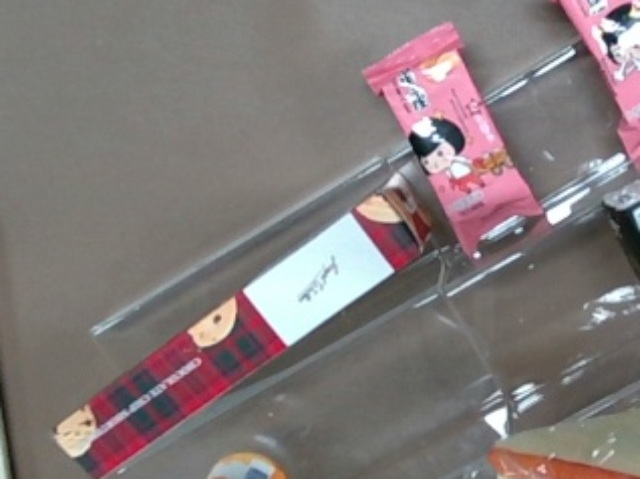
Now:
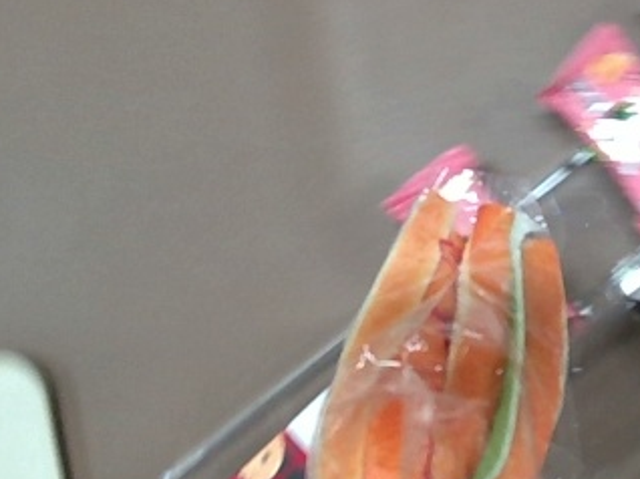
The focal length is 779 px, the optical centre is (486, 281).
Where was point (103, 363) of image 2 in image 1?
[36, 203]
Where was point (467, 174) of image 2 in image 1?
[451, 56]
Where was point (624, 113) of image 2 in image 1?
[626, 17]
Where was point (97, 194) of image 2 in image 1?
[39, 17]
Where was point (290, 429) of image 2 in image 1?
[246, 292]
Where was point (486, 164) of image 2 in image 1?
[469, 46]
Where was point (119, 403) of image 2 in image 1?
[51, 247]
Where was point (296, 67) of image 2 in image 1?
out of view
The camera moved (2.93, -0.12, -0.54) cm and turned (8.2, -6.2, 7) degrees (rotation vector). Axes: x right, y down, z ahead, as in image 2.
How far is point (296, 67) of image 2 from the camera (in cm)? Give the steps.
Same point in image 1: out of view, so can't triangulate
Depth ≈ 52.8 cm
